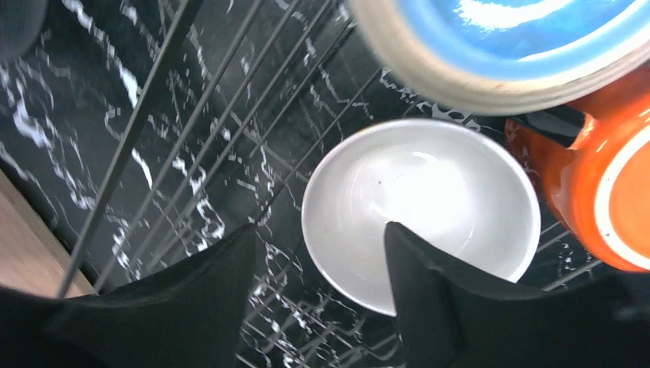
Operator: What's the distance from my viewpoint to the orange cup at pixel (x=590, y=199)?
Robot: 118 mm.
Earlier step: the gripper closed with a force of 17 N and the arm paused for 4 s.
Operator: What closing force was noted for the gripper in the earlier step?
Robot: 17 N
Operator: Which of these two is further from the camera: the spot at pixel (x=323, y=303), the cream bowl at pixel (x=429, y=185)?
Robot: The spot at pixel (x=323, y=303).
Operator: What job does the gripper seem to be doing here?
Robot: It seems to be handling dishes at a wire rack, with its fingers near one of them.
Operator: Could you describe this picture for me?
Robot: A gripper's dark fingers reach toward a white bowl on a metal wire rack, beside a blue dish and an orange item, above a black surface with white veins.
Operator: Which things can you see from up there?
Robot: I can see a white bowl, a blue dish with a pale rim, an orange cup-like item, a metal wire rack, a dark marbled surface and the gripper's dark fingers.
